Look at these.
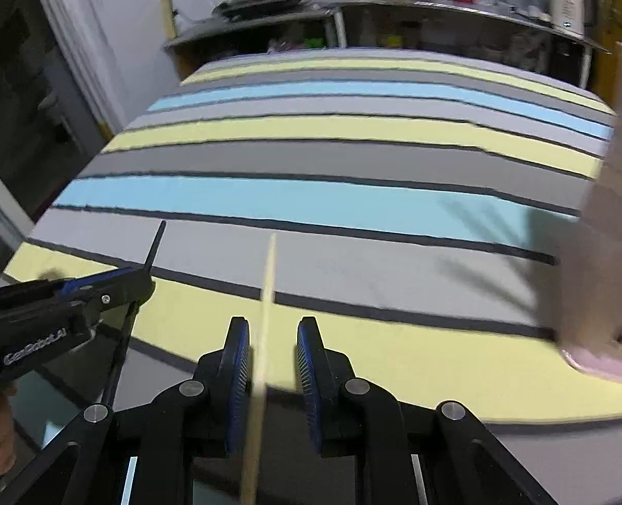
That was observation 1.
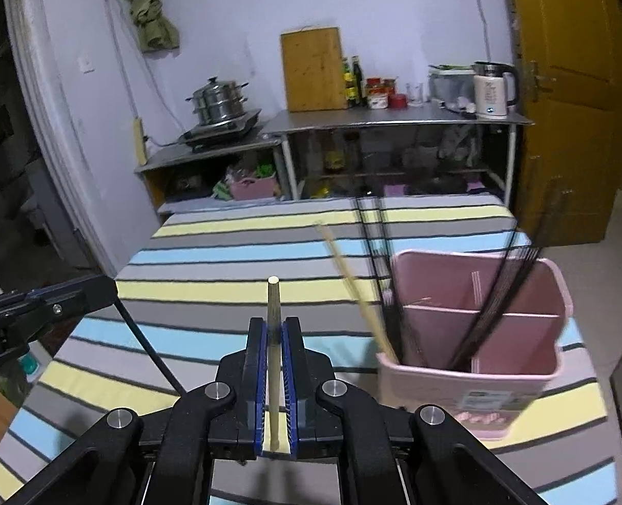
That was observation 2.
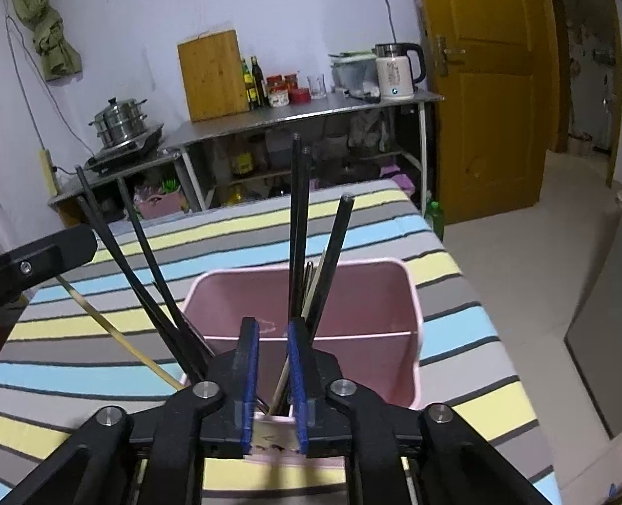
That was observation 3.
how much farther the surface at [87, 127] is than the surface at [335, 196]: 79 cm
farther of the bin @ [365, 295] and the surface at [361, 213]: the surface at [361, 213]
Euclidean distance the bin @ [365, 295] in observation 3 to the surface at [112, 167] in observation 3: 138 cm
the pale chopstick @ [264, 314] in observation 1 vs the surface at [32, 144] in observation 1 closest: the pale chopstick @ [264, 314] in observation 1
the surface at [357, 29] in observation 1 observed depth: 114 cm
